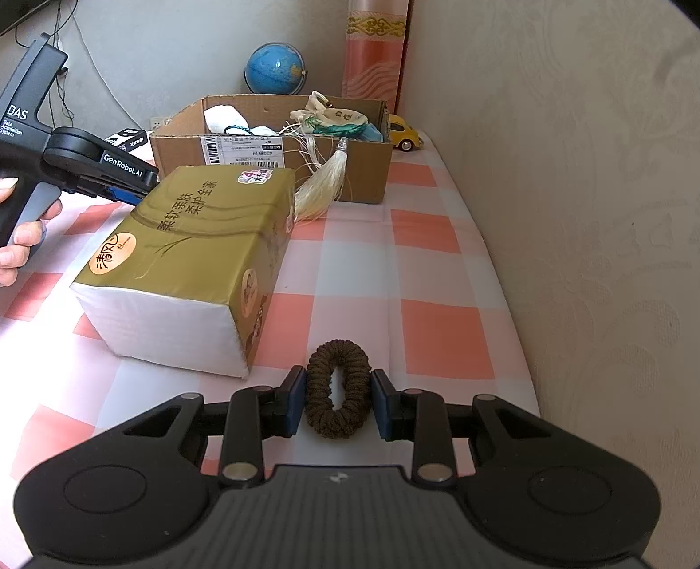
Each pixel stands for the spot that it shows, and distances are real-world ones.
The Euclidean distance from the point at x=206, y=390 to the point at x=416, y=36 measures 30.7 inches.
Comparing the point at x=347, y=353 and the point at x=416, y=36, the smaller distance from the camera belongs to the point at x=347, y=353.
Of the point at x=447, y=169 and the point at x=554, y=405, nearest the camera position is the point at x=554, y=405.
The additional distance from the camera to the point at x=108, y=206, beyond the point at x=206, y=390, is 5.0 inches.
